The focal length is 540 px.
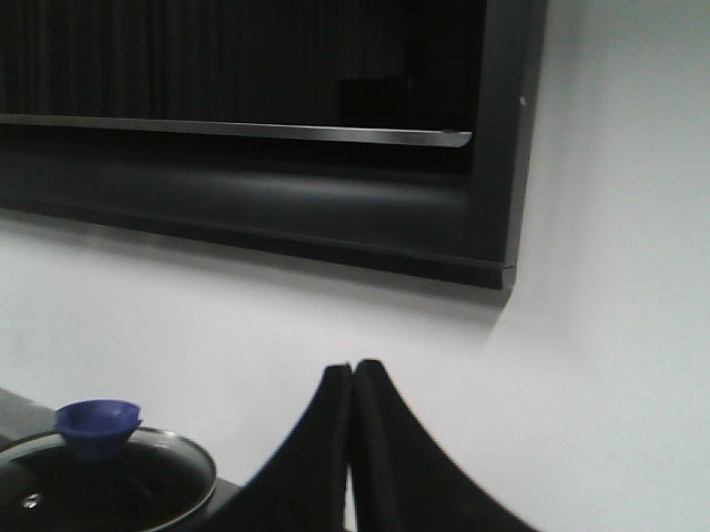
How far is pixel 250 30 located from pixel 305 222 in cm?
21.2

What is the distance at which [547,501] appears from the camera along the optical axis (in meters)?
0.521

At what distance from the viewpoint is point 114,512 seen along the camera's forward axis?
0.368 metres

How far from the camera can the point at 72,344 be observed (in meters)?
0.798

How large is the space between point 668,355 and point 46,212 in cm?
75.7

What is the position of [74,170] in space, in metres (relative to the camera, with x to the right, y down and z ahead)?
(-0.380, -0.113, 0.732)

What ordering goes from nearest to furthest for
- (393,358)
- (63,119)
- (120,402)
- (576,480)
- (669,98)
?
1. (120,402)
2. (669,98)
3. (576,480)
4. (393,358)
5. (63,119)

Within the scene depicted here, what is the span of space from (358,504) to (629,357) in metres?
0.473

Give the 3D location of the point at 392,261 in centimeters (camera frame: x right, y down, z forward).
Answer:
(3.1, 0.6, 51.4)

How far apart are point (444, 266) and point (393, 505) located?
433 mm

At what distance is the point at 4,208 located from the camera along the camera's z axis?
2.674ft

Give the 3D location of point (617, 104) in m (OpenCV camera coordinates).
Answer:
(0.225, -0.131, 0.479)

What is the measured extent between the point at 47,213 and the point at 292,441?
2.582 ft

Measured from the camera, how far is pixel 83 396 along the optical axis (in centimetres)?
79.3

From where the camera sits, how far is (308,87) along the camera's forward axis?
22.01 inches

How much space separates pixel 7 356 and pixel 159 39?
1.872 ft

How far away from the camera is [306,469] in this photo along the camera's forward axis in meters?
0.069

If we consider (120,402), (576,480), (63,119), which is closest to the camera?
(120,402)

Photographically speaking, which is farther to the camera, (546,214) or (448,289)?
(448,289)

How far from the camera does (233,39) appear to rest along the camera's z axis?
59.0 cm

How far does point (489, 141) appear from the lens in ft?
1.501

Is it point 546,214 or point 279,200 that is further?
point 279,200

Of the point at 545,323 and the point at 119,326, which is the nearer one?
the point at 545,323
